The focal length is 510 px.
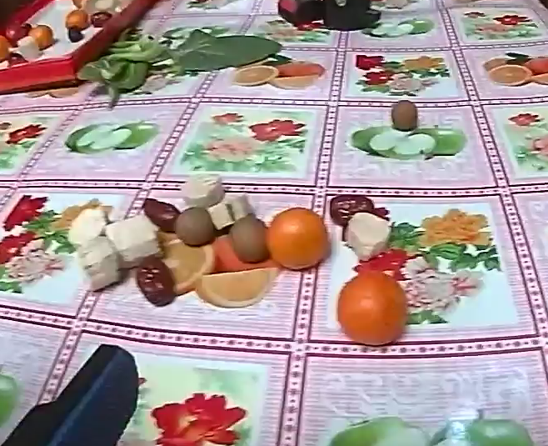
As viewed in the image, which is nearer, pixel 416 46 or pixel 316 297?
pixel 316 297

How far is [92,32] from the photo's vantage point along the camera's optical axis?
573 millimetres

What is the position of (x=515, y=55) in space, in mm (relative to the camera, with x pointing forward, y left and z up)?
(427, -225, 159)

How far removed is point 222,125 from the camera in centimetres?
38.1

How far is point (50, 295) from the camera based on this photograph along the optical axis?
264mm

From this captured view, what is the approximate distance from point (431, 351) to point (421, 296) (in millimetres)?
33

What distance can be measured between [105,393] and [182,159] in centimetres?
27.2

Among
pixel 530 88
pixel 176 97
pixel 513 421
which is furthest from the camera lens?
pixel 176 97

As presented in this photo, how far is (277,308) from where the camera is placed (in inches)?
9.72

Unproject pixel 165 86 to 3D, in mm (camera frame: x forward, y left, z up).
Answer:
(447, 100, 121)

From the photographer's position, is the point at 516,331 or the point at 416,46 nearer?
the point at 516,331

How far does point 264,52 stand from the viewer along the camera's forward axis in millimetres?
484

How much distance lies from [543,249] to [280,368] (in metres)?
0.152

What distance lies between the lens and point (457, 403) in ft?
0.637

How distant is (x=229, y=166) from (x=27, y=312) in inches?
6.33

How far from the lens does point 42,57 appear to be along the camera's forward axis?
0.532 meters

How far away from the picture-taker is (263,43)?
501mm

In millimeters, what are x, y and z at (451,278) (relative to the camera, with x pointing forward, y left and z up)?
(247, -89, -29)

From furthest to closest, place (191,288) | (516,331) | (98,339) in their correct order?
(191,288)
(98,339)
(516,331)

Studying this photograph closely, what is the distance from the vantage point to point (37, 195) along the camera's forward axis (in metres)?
0.337

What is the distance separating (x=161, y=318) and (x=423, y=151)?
203mm

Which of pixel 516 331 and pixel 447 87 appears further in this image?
pixel 447 87

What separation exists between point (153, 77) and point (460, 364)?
382 mm
